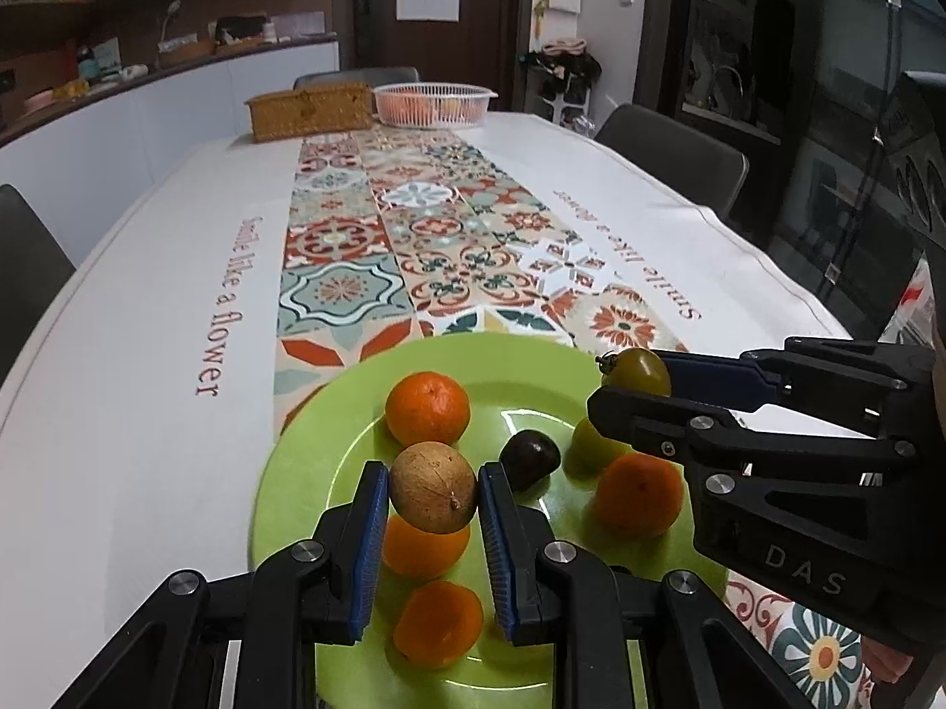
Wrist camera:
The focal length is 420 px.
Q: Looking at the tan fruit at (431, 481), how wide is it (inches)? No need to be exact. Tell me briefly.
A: 1 inch, roughly.
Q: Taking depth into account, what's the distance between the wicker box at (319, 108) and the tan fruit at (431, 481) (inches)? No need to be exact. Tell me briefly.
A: Just about 33 inches.
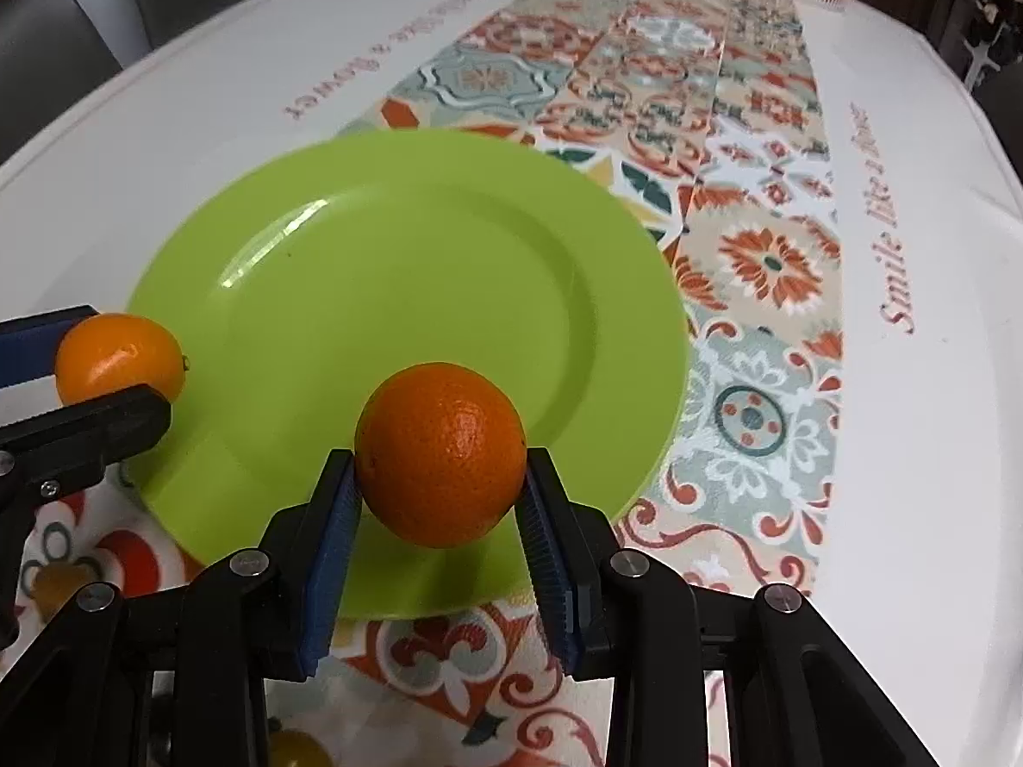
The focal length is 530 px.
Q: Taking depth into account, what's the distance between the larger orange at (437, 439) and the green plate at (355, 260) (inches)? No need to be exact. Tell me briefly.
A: Just about 5 inches.
